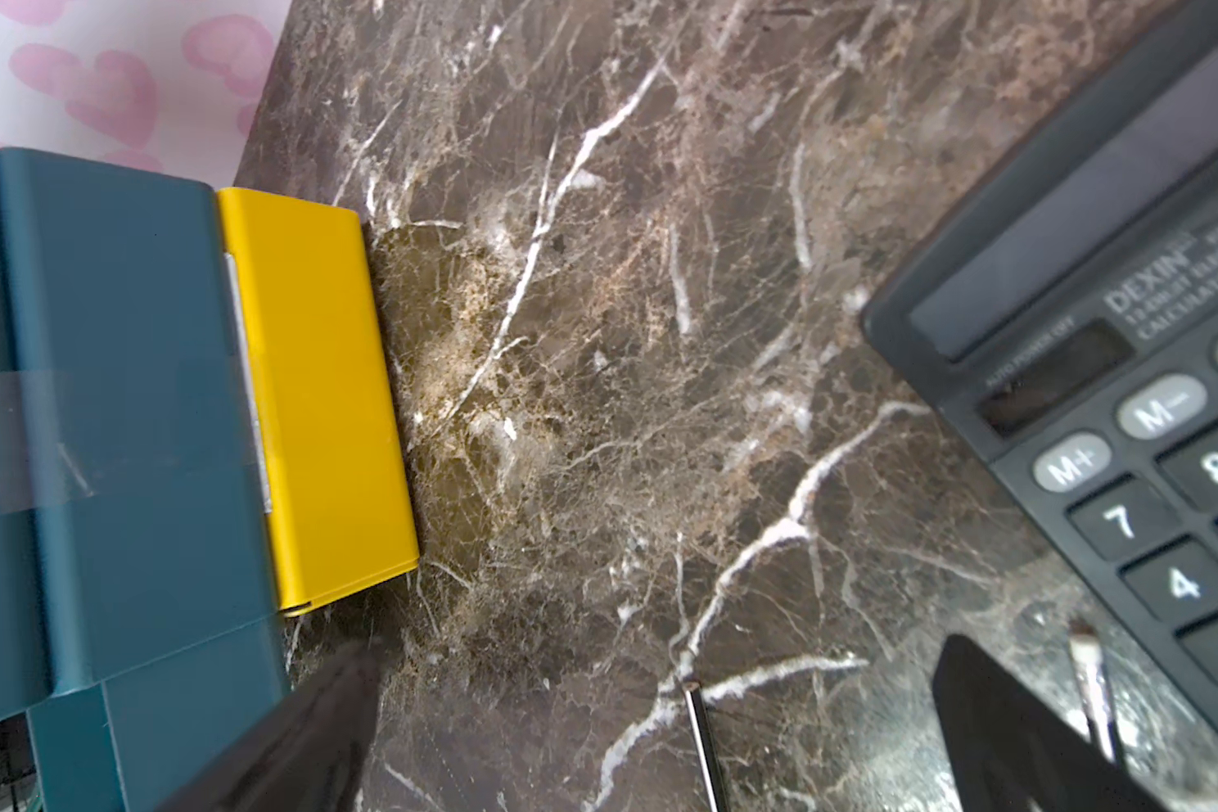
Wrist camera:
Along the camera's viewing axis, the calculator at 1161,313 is 13 cm out.
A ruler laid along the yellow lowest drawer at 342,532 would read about 20 cm.
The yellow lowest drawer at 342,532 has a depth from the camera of 27 cm.
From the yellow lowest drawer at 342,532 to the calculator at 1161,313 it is 32 cm.
